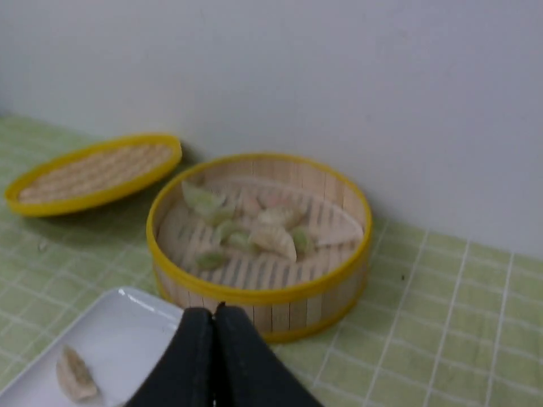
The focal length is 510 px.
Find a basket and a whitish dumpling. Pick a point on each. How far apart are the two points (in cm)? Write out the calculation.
Basket: at (297, 295), depth ≈ 49.9 cm
Whitish dumpling: at (269, 236), depth ≈ 59.3 cm
Offset across the image ≈ 5.5 cm
Depth offset = 59.3 − 49.9 = 9.4 cm
Total distance = √(offset across the image² + depth offset²) = √(5.5² + 9.4²) = 10.9 cm
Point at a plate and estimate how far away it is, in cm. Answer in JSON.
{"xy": [119, 335], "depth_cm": 56.4}
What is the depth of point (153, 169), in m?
0.67
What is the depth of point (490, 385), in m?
0.47
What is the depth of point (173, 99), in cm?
76.8
